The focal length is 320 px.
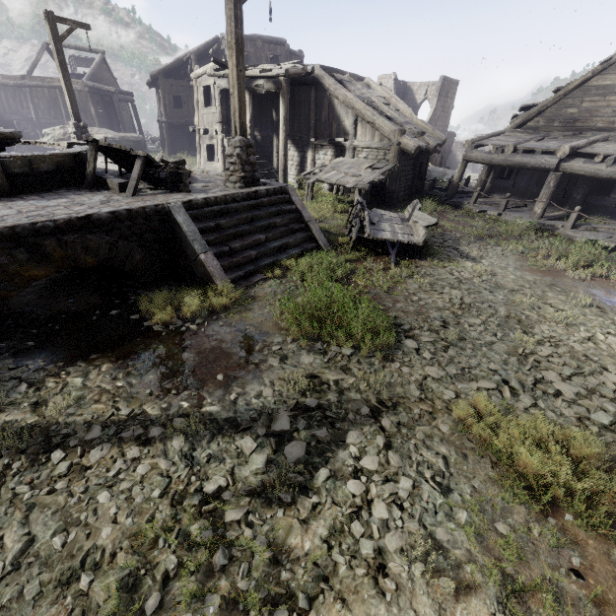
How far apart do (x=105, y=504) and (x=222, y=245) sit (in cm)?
519

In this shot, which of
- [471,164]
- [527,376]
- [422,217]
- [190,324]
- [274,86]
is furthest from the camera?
[471,164]

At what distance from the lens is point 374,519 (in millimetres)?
2918

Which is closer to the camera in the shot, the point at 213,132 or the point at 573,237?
the point at 573,237

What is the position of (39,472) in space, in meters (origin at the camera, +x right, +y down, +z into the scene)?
(-2.63, 1.61, 3.10)

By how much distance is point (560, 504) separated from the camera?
309 centimetres

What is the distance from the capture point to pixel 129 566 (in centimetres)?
251

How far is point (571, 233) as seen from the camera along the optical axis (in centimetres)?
1169

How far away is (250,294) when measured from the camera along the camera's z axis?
6609 mm

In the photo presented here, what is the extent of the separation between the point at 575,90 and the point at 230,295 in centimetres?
1684

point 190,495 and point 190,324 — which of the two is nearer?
point 190,495

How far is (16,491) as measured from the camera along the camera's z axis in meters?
2.95

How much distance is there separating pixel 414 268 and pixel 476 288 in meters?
1.58

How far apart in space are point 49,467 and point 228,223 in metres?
5.50

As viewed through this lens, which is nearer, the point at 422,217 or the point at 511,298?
the point at 511,298

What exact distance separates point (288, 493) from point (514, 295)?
6.84m

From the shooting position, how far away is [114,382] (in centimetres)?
422

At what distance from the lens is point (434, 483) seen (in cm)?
325

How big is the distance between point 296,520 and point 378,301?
15.1 feet

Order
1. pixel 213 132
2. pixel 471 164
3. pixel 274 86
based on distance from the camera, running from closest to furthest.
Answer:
1. pixel 274 86
2. pixel 213 132
3. pixel 471 164

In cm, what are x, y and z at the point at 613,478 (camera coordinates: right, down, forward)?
(329, 183, 341)

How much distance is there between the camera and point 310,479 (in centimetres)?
321

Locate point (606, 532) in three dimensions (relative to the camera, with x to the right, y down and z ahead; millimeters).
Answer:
(2639, 1984, 2808)
